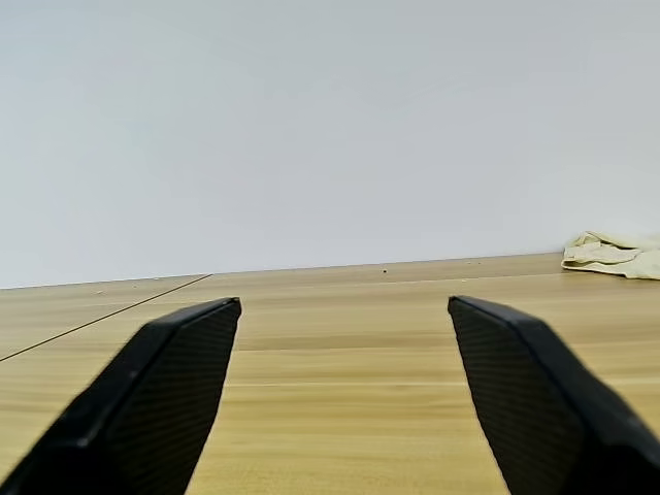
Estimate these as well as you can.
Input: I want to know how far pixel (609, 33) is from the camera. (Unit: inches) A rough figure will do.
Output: 20 inches
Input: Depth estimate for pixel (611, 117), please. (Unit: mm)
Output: 544 millimeters
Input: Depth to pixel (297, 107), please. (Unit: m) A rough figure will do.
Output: 0.59 meters
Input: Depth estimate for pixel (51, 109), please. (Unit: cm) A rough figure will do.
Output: 64 centimeters
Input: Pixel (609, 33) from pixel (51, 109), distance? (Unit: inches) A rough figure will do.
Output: 42 inches
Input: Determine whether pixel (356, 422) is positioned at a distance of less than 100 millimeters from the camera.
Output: nope
